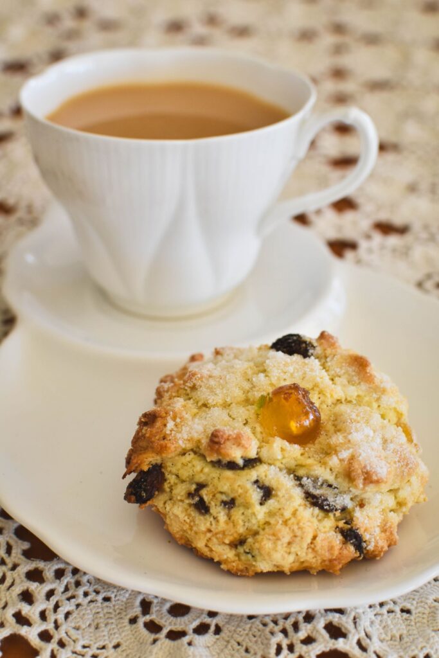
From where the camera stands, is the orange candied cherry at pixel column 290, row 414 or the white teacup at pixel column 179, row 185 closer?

The orange candied cherry.

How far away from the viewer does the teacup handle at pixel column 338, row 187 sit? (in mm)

316 millimetres.

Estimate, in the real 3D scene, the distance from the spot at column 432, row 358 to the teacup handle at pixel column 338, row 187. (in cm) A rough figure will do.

6 centimetres.

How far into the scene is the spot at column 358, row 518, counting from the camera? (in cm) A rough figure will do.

23 centimetres.

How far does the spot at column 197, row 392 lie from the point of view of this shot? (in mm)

245 millimetres.

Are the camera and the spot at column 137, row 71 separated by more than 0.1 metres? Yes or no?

Yes.

